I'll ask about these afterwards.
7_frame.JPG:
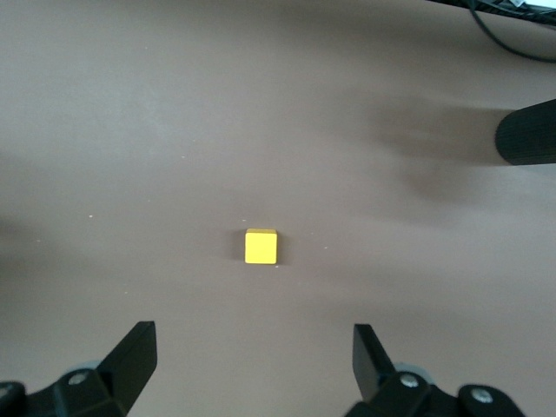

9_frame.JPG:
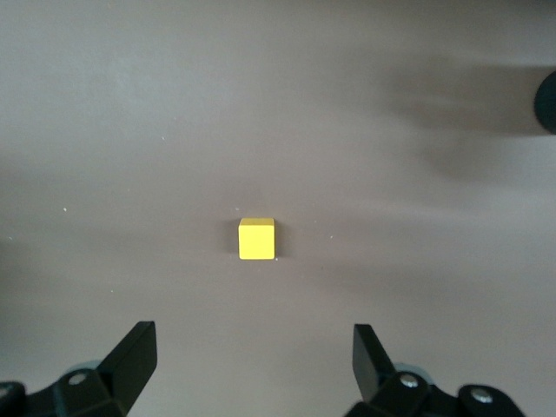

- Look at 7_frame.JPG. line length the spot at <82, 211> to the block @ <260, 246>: 12.5 inches.
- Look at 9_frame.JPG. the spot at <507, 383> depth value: 22.4 inches.
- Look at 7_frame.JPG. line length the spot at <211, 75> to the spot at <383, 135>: 12.1 inches.
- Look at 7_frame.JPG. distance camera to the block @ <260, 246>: 21.2 inches.
